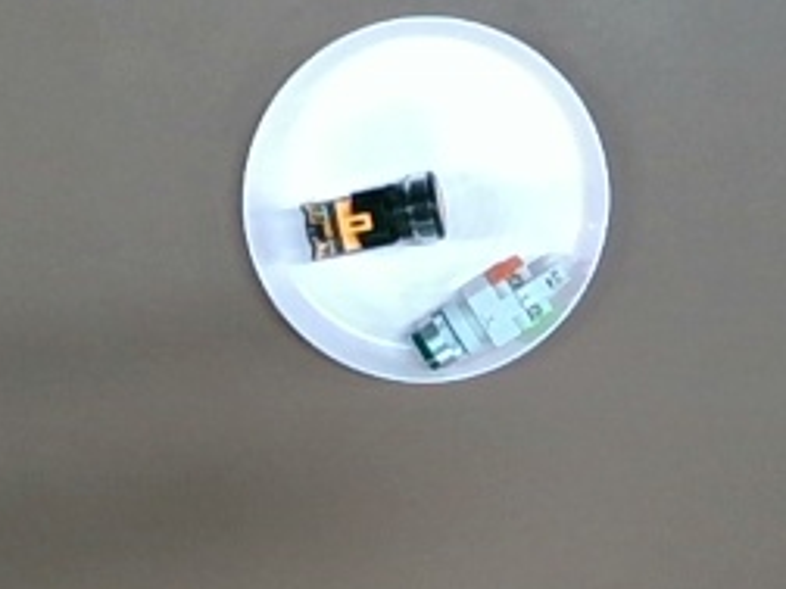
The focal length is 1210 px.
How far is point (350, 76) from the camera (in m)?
0.611
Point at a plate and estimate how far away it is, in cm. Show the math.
Position in the image: (428, 95)
Edge pixels: (244, 199), (609, 199)
Size in the image = 609 - 244 = 365 px
Actual size ~ 18.5 cm
Depth = focal length * actual size / size in the image = 1210 * 18.5 / 365 = 61.3 cm
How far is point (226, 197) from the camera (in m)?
0.625
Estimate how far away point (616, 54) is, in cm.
61.3
